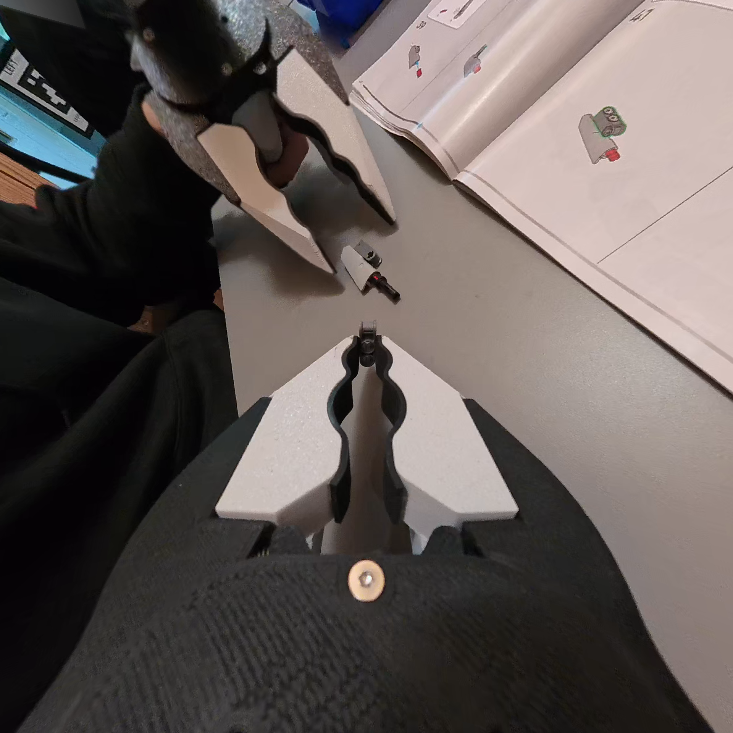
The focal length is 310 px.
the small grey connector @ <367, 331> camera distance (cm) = 13.7
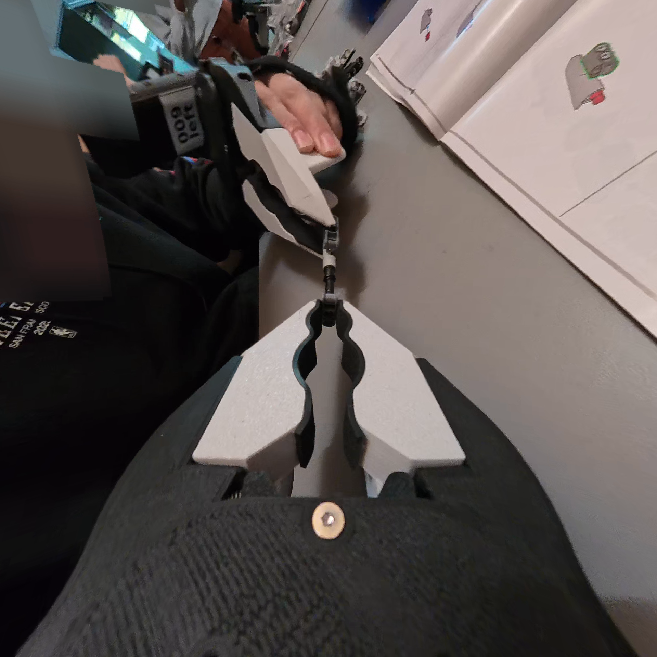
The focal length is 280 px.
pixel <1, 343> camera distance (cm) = 19.8
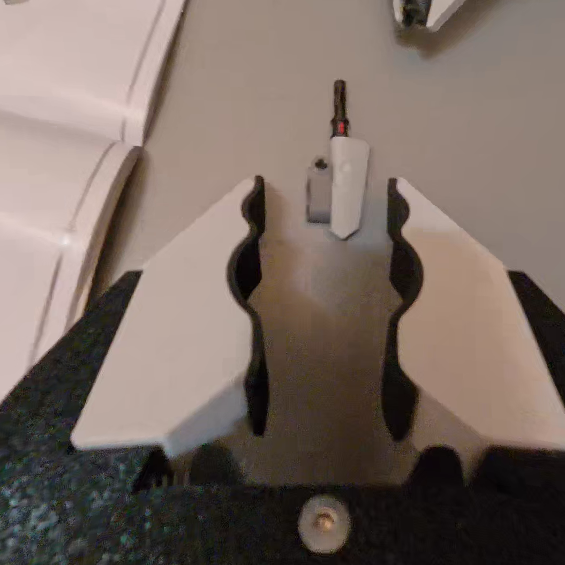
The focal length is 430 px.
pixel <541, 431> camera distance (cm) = 6.3
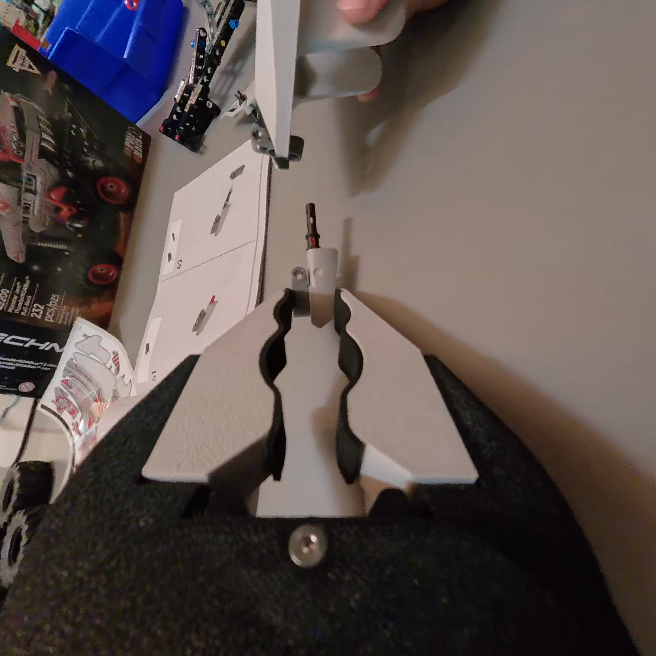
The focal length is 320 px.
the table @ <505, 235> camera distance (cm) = 12.7
